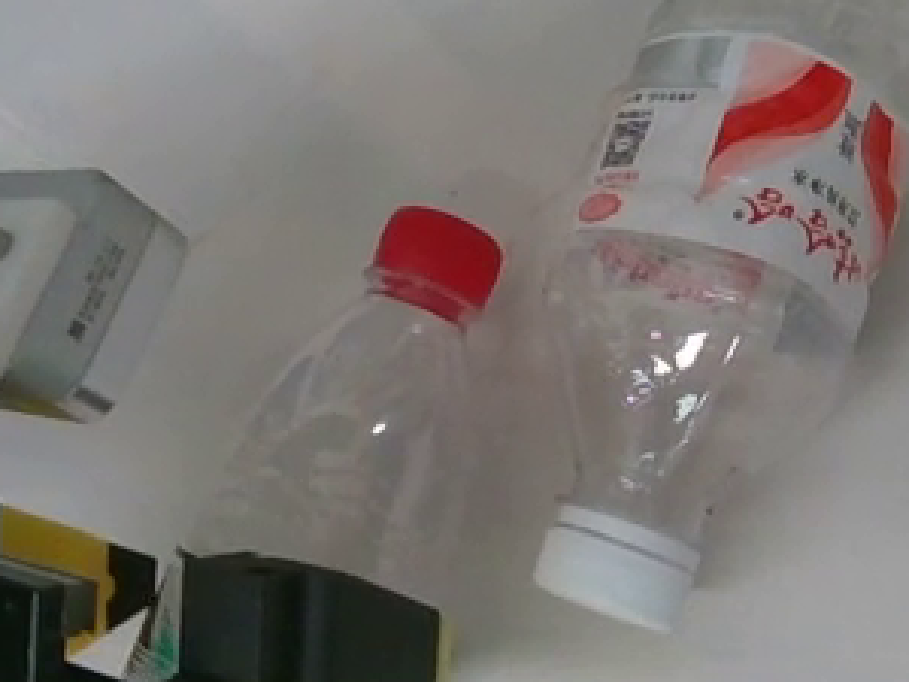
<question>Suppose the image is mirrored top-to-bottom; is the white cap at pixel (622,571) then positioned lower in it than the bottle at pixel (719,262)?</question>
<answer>no</answer>
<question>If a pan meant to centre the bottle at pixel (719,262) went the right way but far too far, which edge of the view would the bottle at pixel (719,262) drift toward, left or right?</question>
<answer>left</answer>
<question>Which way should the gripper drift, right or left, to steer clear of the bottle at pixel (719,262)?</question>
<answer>left</answer>
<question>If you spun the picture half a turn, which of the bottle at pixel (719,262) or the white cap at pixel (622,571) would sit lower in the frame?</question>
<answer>the bottle</answer>
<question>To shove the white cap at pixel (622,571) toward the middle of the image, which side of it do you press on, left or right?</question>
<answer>right</answer>
